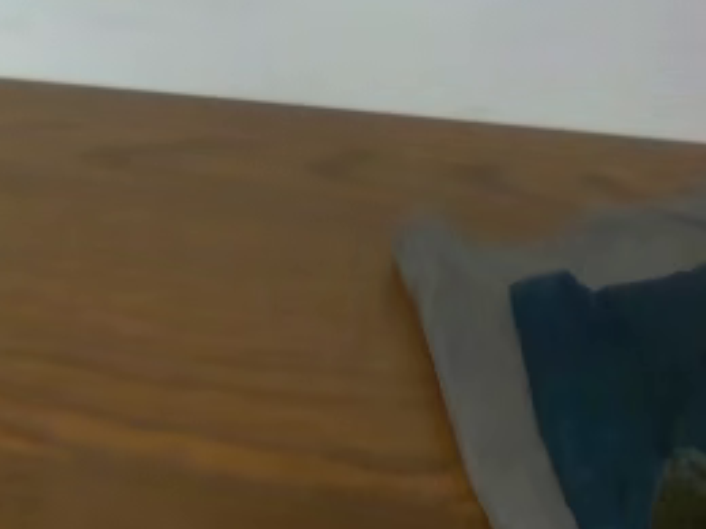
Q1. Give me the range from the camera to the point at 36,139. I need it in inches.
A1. approximately 20.4 inches

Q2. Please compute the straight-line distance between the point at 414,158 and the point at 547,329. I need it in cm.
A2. approximately 18.1 centimeters

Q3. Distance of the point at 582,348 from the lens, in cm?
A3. approximately 39.8 centimeters

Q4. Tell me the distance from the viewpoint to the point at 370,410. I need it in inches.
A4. approximately 14.4 inches

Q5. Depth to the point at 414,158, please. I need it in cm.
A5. approximately 55.4 centimeters

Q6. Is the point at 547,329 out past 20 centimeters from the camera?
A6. yep

